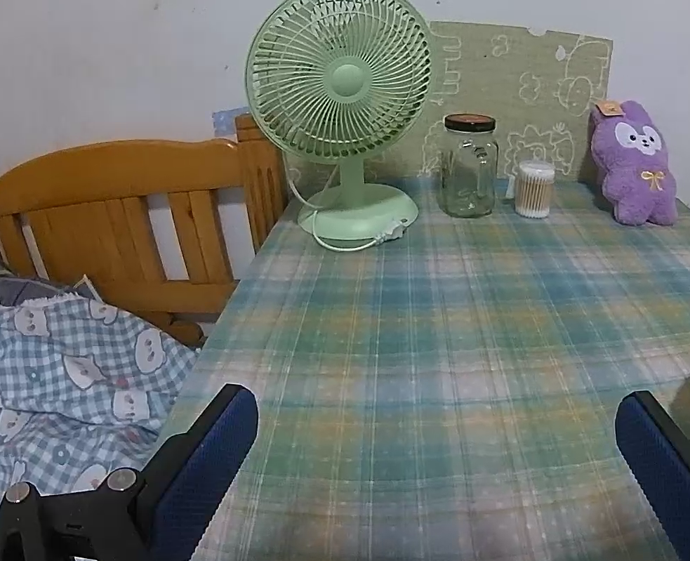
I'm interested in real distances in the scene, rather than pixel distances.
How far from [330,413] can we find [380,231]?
0.298 meters

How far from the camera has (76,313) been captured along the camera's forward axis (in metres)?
0.757

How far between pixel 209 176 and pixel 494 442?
0.634m

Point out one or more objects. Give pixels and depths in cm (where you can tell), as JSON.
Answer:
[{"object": "wooden bed headboard", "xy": [114, 210], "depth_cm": 78.1}, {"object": "green desk fan", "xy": [339, 83], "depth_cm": 41.5}, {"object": "glass jar", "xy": [470, 168]}, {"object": "purple plush rabbit", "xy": [634, 168], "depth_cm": 52.1}]

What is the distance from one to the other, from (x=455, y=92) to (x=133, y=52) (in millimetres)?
584

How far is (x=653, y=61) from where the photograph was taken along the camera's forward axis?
0.527 m

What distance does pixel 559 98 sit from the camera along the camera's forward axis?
0.601 m

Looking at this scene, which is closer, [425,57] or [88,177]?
[425,57]

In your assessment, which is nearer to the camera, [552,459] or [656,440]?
[656,440]

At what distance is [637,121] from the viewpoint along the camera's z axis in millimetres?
542

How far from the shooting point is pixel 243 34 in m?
0.614

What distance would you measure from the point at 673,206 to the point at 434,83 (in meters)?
0.431

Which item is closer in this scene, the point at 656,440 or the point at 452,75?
the point at 656,440

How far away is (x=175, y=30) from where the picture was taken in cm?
61.8

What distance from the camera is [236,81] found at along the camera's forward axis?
657 mm

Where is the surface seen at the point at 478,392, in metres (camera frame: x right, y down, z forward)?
(0.100, 0.087, 0.314)

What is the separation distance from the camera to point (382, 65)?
0.413m

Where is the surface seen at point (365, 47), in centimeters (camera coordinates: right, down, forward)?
(1.2, -24.0, 40.1)
